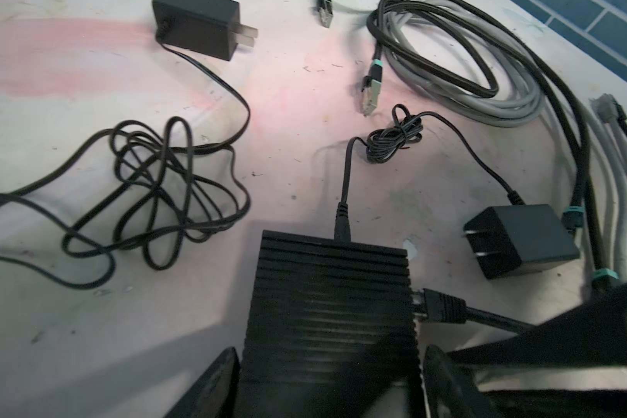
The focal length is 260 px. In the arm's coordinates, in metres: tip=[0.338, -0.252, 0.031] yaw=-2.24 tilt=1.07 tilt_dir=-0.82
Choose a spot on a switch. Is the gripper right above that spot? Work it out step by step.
Switch: at (330, 299)
Spot straight below the gripper: (327, 358)
Gap right in the image ≈ -0.001 m
Gap up in the image ≈ 0.019 m
Image right, in the arm's axes = (cos(yaw), sin(yaw)) = (cos(-2.24), sin(-2.24)) = (-0.620, -0.784)
Image up, in the arm's axes = (-sin(yaw), cos(yaw)) = (0.784, -0.620)
Move = gap right · image right + gap up · image up = -0.001 · (-0.620, -0.784) + 0.019 · (0.784, -0.620) = (0.016, -0.011) m
New position = tip + move = (0.338, -0.252) + (0.016, -0.011) = (0.354, -0.263) m
Length of the move = √(0.016² + (-0.011)²) = 0.019 m
Lined up (within 0.02 m)? 0.019 < 0.02, so yes
